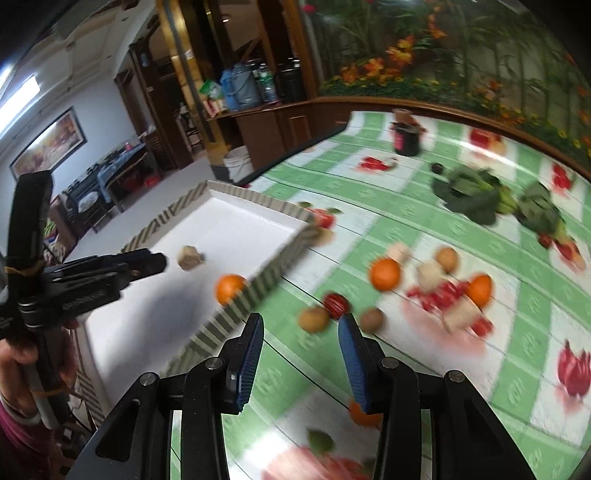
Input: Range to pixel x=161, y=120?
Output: Its depth is about 251.8 cm.
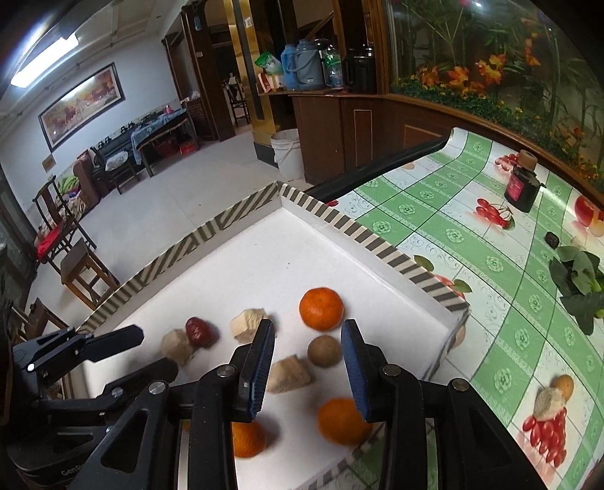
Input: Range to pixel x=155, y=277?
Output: Its depth is about 19.8 cm.
